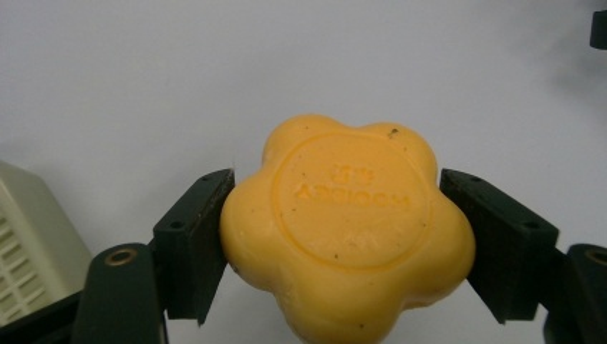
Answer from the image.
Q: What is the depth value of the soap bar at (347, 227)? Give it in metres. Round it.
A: 0.07 metres
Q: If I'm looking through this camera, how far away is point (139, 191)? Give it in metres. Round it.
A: 0.18 metres
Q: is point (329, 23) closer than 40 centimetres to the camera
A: yes
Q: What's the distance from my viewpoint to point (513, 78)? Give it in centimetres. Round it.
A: 22 centimetres
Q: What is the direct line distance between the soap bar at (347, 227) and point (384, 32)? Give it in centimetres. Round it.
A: 21 centimetres
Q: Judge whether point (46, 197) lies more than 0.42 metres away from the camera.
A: no
